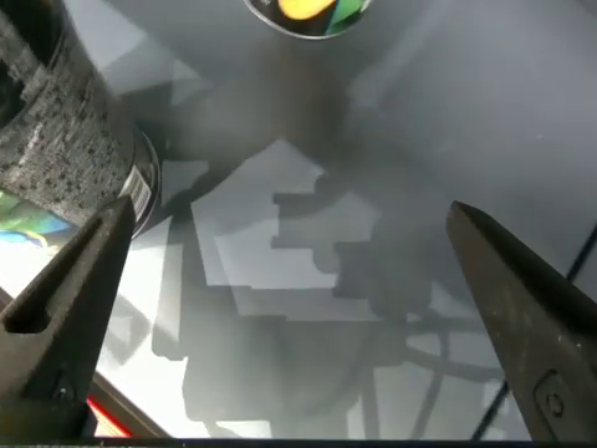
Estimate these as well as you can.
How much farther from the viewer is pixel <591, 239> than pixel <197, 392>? How much farther pixel <591, 239> is than pixel <197, 392> from the camera: 5.0 cm.
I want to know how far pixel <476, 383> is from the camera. In camera coordinates, pixel <476, 383> has a depth of 18.0 cm.
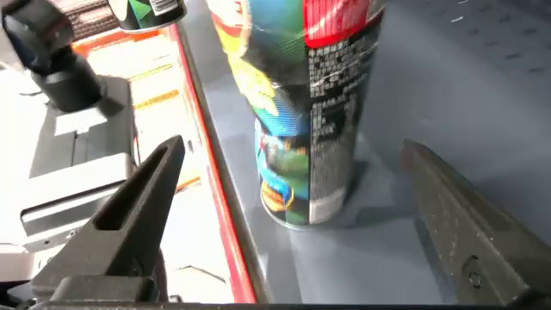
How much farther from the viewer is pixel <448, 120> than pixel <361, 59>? How much farther pixel <448, 120> is than pixel <361, 59> from the camera: 16.1 cm.
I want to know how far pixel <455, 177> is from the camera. In camera coordinates, pixel <455, 177> has a depth of 9.3 cm.
